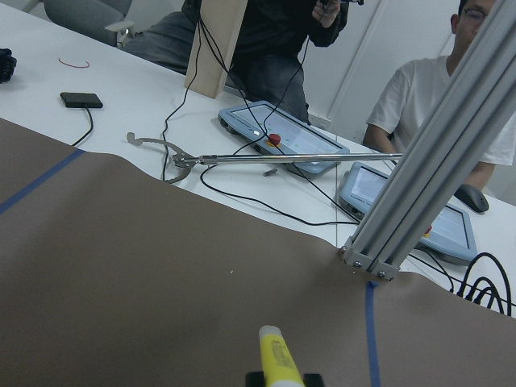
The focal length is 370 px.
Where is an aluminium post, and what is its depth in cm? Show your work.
Pixel: (435, 185)
Endpoints: (421, 126), (477, 161)
Span in pixels = √((477 − 421)² + (161 − 126)²) = 66 px
Physical span ≈ 6.6 cm
Distance = focal length × physical span / span in pixels = 370 × 6.6 / 66 = 37.0 cm
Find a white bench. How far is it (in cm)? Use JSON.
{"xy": [122, 89], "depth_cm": 91.2}
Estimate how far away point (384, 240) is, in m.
0.445
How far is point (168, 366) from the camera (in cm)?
29.9
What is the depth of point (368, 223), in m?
0.438
